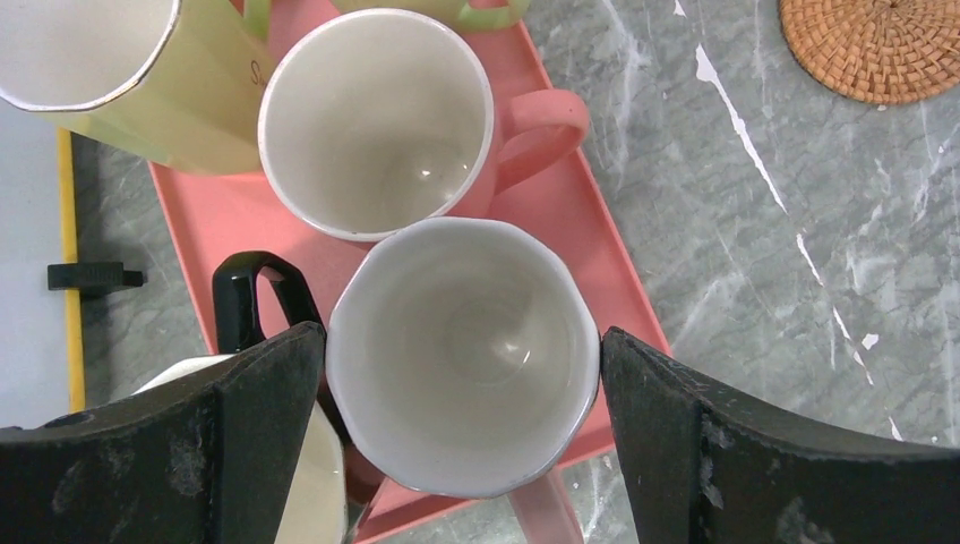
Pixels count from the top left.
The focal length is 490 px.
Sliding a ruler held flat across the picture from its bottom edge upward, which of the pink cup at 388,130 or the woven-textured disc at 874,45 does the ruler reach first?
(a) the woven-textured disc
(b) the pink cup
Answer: (b)
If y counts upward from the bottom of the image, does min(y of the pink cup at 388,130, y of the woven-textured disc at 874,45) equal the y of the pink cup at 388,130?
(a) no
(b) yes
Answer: (b)
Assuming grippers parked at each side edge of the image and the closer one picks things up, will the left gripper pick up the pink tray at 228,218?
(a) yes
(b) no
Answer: (a)
